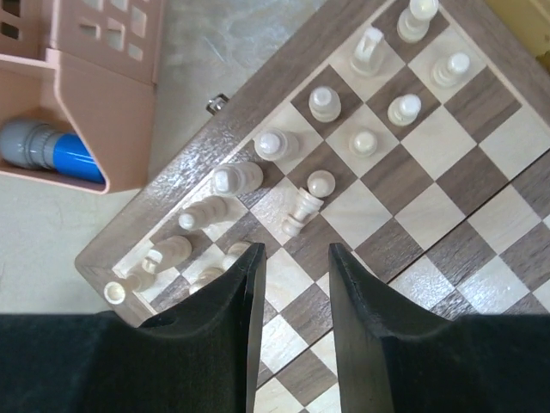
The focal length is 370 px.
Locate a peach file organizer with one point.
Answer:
(58, 78)

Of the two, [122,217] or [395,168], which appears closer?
[395,168]

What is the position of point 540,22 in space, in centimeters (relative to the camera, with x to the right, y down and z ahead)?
(13.1, -9.1, 17.5)

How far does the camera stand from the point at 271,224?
0.741 ft

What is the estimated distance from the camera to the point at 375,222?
0.706 ft

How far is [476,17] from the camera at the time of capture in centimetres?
19.3

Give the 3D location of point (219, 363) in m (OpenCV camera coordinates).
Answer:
(-0.010, 0.027, 0.065)

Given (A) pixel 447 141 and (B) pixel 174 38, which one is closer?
(A) pixel 447 141

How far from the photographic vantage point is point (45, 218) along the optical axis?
0.917 ft

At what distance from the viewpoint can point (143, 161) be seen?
25.3 cm

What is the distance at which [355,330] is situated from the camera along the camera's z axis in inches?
3.01

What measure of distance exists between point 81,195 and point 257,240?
137 mm

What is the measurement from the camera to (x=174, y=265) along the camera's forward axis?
0.726ft

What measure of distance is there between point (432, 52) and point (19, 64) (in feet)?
0.677

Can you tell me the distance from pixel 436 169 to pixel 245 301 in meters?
0.156

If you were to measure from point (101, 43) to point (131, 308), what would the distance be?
159 mm

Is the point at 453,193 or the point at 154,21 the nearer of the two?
the point at 453,193

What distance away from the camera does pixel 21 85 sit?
0.249m
